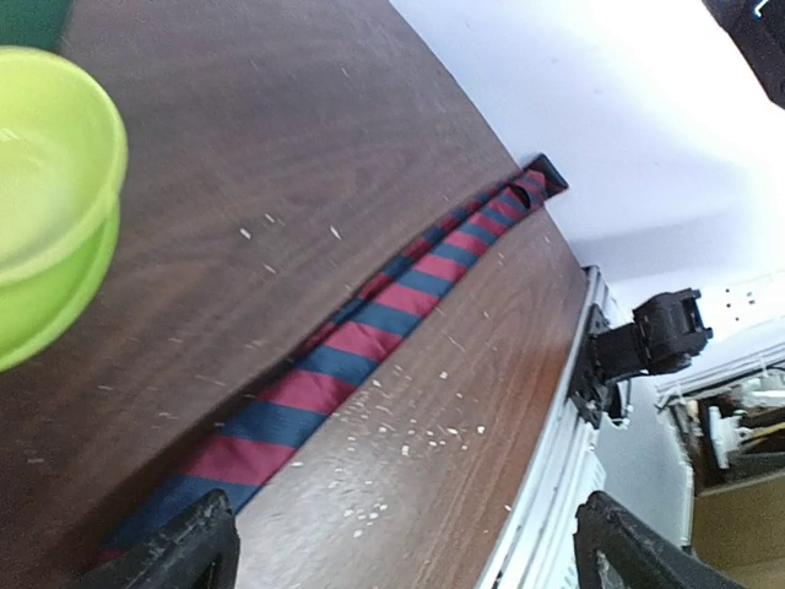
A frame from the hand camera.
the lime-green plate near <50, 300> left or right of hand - Left
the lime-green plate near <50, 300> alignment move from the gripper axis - 0.149 m left, 0.036 m up
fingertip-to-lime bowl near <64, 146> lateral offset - 0.155 m left
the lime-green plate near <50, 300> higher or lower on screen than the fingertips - Higher
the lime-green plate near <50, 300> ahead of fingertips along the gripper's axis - 0.054 m
